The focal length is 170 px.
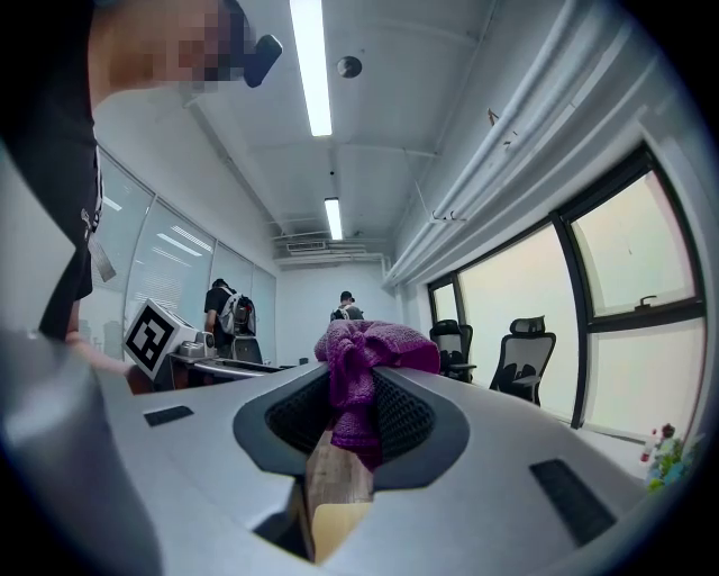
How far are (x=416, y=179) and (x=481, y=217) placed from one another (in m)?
1.43

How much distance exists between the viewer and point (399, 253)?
149.60 inches

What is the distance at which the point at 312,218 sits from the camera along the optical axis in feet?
11.10

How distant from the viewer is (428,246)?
6.731 feet

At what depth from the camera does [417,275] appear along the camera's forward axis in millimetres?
3238

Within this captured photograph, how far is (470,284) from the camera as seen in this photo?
6.931ft

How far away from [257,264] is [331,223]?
1773 mm

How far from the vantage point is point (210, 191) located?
176.9 cm

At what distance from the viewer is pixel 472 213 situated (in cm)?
130.2

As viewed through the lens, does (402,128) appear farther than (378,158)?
No

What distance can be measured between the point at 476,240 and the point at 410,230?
5.277 ft

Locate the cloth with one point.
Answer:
(357,378)

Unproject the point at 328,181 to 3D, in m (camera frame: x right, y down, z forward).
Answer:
(-0.422, -1.655, 2.529)

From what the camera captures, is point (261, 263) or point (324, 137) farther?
point (261, 263)

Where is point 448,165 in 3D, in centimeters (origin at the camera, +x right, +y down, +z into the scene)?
(110.4, -136.5, 160.5)

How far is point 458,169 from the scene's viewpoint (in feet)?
4.75

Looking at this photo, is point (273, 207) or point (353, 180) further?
point (273, 207)

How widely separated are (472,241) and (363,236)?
2.80 meters
